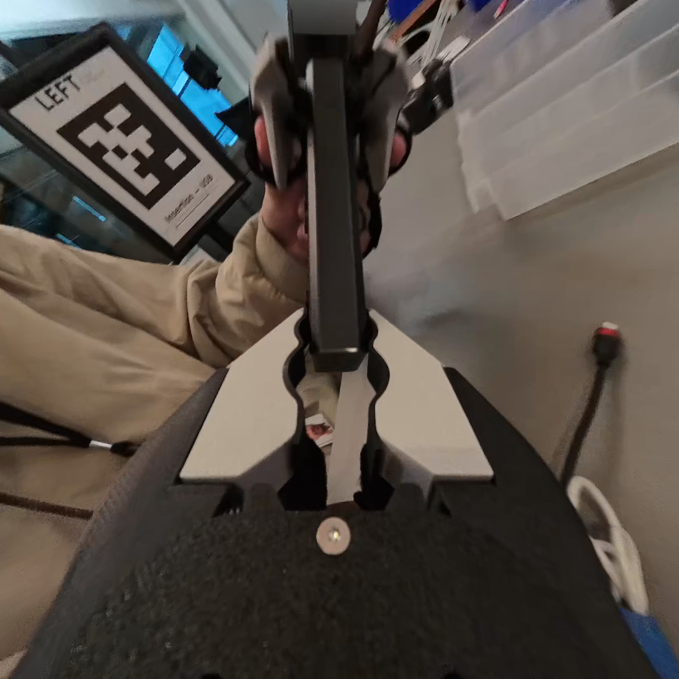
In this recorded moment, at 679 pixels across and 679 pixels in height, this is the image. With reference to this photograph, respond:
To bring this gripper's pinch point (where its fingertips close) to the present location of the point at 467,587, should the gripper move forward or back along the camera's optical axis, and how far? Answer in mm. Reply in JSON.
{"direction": "back", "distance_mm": 109}

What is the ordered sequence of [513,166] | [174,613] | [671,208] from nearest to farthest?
[174,613] < [671,208] < [513,166]

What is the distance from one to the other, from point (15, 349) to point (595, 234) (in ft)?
1.506

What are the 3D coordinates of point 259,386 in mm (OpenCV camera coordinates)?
(-24, 14, 86)

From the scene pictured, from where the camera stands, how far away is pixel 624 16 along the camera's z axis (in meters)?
0.158

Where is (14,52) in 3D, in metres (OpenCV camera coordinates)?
(-1.251, -1.103, 1.096)

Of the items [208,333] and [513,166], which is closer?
[513,166]

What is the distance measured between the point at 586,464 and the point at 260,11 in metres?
5.613

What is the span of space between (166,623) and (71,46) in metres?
0.757

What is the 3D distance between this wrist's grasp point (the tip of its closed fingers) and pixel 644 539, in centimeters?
16.1

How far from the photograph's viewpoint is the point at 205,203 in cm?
58.0

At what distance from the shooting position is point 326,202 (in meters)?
0.127

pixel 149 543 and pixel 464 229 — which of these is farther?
pixel 464 229

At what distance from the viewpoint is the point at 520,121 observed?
20.4cm

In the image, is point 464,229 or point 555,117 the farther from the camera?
point 464,229

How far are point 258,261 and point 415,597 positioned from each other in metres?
0.299

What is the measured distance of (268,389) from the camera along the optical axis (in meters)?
0.085

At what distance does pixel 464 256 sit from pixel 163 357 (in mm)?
342

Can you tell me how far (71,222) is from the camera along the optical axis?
138.72 inches

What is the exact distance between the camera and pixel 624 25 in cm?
16.1

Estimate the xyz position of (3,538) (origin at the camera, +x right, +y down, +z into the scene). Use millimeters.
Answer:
(-224, 133, 190)

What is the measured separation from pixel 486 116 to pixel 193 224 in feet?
1.781

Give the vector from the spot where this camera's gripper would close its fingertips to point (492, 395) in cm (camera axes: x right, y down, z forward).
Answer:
(10.1, 5.2, 3.4)

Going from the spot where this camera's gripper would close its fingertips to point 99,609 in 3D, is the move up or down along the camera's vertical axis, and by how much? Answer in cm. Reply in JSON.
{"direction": "down", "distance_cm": 5.5}

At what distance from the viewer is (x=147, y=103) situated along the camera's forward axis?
0.511 meters

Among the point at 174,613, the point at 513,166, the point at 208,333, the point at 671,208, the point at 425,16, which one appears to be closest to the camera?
the point at 174,613

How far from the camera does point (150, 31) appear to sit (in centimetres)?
333.0
